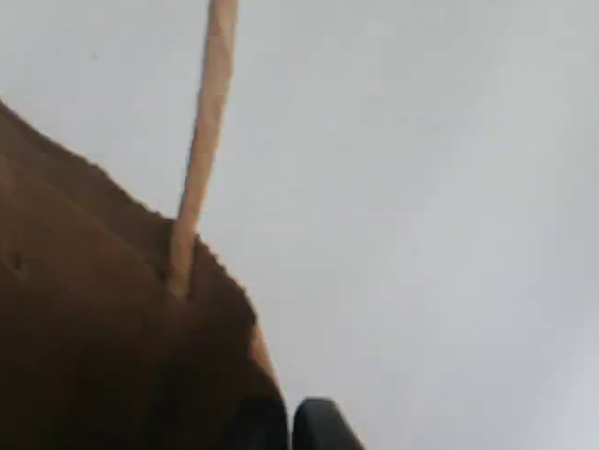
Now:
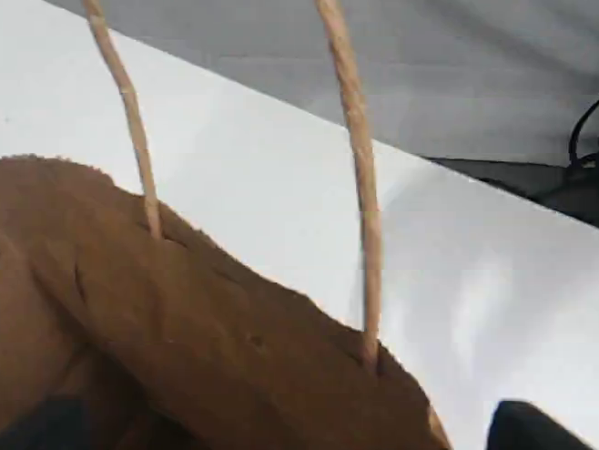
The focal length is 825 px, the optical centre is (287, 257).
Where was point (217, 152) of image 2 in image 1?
out of view
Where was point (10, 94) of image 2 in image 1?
out of view
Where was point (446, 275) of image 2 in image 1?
[585, 30]
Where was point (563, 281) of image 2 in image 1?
out of view
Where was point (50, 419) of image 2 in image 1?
on the gripper
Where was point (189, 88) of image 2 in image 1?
out of view
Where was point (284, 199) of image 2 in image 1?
out of view
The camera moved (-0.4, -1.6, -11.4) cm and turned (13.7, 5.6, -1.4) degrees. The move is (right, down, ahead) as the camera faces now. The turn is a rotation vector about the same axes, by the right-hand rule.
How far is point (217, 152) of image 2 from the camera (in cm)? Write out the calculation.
Same point in image 1: out of view, so can't triangulate
Depth ≈ 52.6 cm
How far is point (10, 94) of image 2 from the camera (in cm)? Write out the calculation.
Same point in image 1: out of view, so can't triangulate
Depth ≈ 58.1 cm
